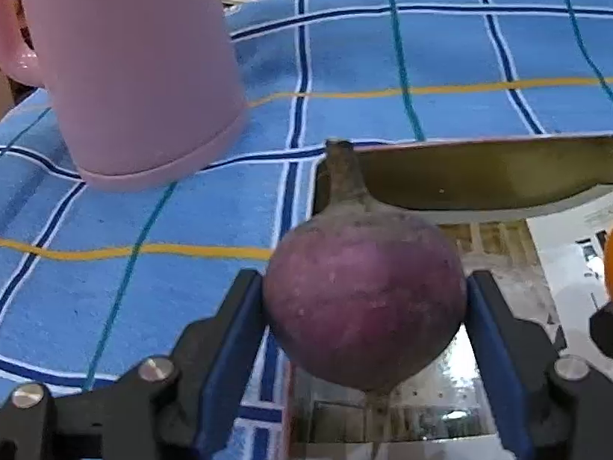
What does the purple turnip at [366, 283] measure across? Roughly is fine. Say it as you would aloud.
Two inches.

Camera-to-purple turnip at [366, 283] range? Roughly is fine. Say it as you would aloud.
Four inches.

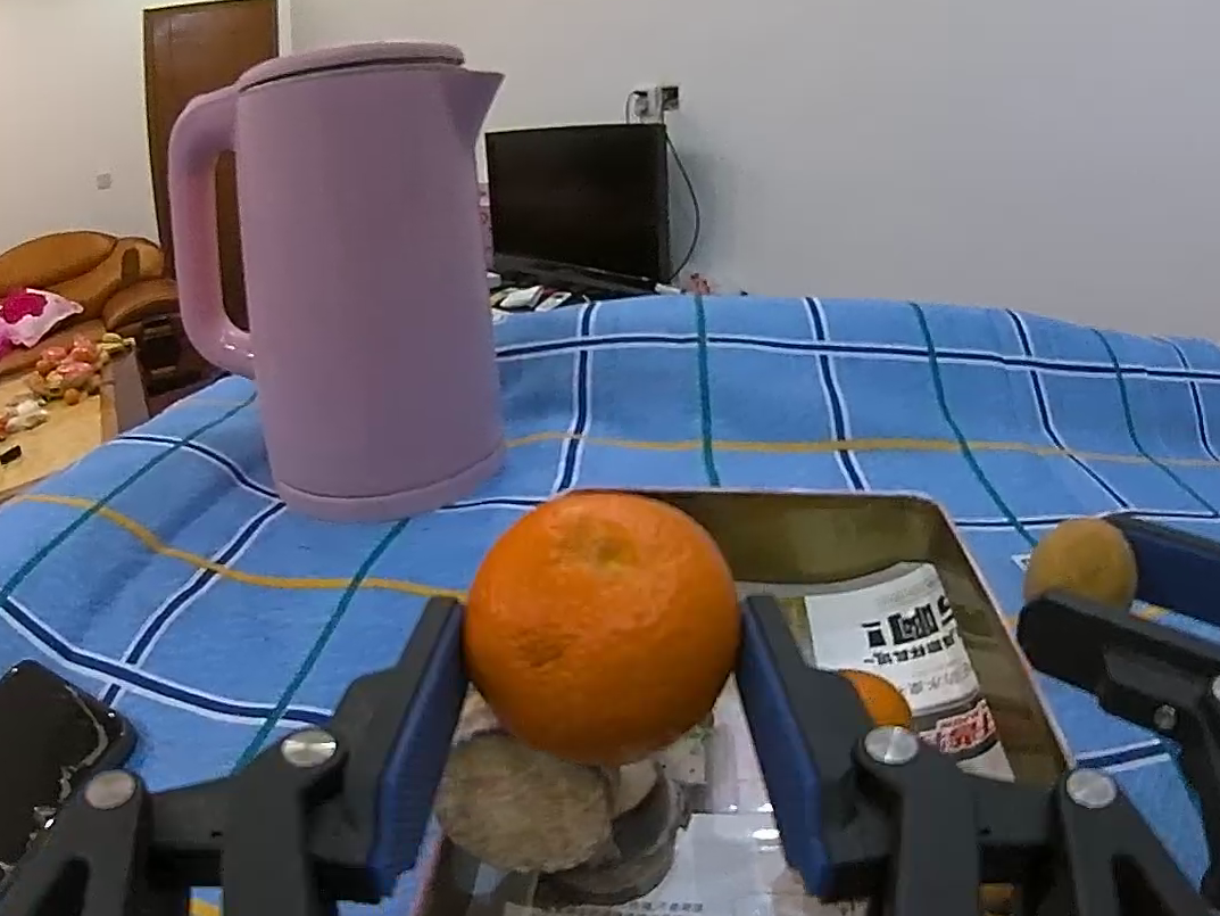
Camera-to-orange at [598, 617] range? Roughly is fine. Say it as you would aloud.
Four inches.

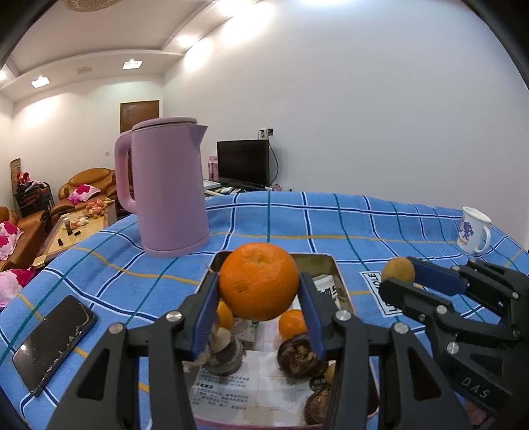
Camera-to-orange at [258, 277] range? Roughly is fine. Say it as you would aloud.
Four inches.

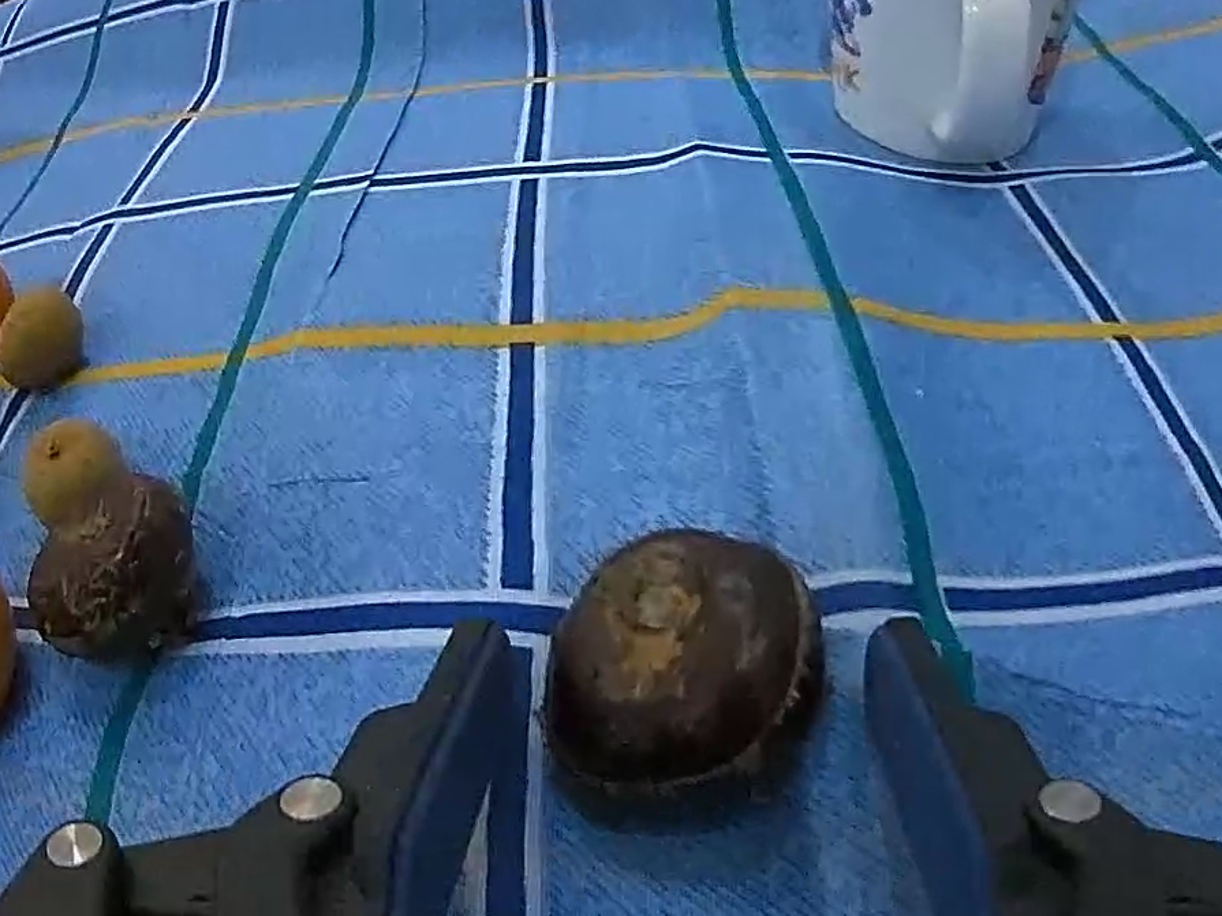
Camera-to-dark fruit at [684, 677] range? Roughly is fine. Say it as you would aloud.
Four inches.

